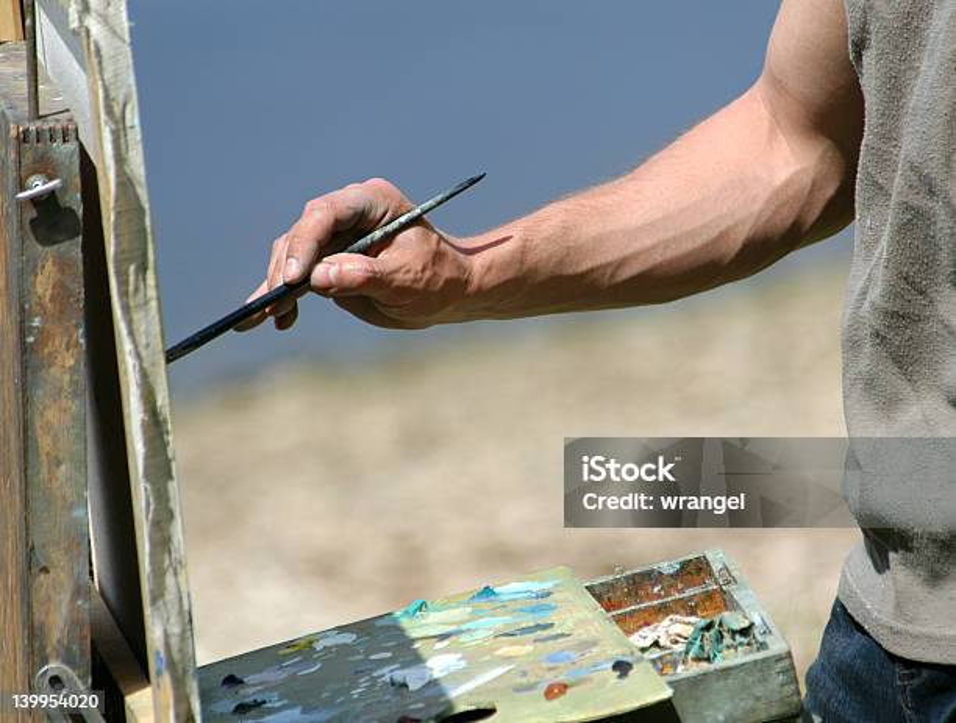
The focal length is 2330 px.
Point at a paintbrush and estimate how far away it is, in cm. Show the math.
Pixel: (291, 289)
Edges: (166, 358), (481, 174)
Size in pixels = sqrt((481 - 166)^2 + (358 - 174)^2) = 365 px
Physical size: about 25.0 cm
Distance from the camera = focal length * physical size / size in pixels = 2330 * 25.0 / 365 = 159.6 cm
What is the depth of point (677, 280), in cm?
189.3
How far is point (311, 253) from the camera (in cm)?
166.3
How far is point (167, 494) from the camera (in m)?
1.253
